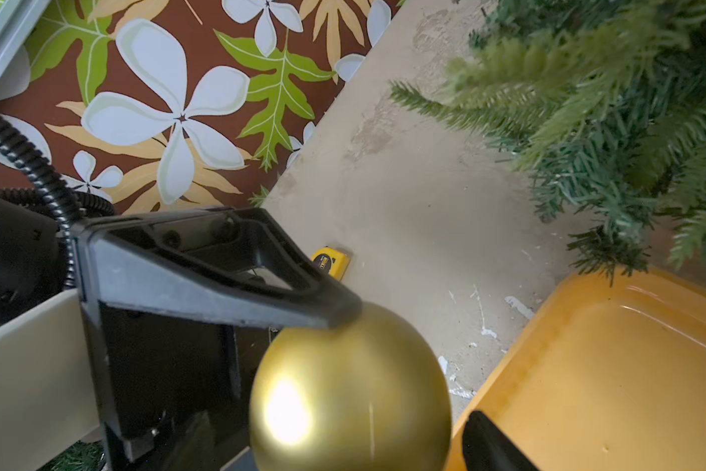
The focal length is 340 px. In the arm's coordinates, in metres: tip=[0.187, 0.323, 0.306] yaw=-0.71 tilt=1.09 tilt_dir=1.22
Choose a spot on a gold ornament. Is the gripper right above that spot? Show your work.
Gold ornament: pixel (349, 395)
Where the gripper would land: (337, 431)
Offset right in the image ≈ 0.012 m
Offset up in the image ≈ 0.006 m
Image right, in the arm's axes = (cos(yaw), sin(yaw)) = (cos(-0.71), sin(-0.71)) = (0.758, -0.652)
Image up, in the arm's axes = (-sin(yaw), cos(yaw)) = (0.652, 0.758)
Move = offset right × image right + offset up × image up = 0.012 × (0.758, -0.652) + 0.006 × (0.652, 0.758) = (0.013, -0.003) m
New position = tip + move = (0.187, 0.323) + (0.013, -0.003) = (0.200, 0.320) m
Length of the move = √(0.013² + (-0.003)²) = 0.013 m
Lined up (within 0.02 m)? 0.013 < 0.02, so yes
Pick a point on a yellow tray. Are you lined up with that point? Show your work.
Yellow tray: pixel (648, 391)
Where the gripper would land: (337, 431)
Offset right in the image ≈ 0.104 m
Offset up in the image ≈ 0.033 m
Image right, in the arm's axes = (cos(yaw), sin(yaw)) = (cos(-0.71), sin(-0.71)) = (0.758, -0.652)
Image up, in the arm's axes = (-sin(yaw), cos(yaw)) = (0.652, 0.758)
Move = offset right × image right + offset up × image up = 0.104 × (0.758, -0.652) + 0.033 × (0.652, 0.758) = (0.100, -0.043) m
New position = tip + move = (0.187, 0.323) + (0.100, -0.043) = (0.287, 0.280) m
Length of the move = √(0.100² + (-0.043)²) = 0.109 m
Lined up (within 0.02 m)? 0.109 ≥ 0.02, so no
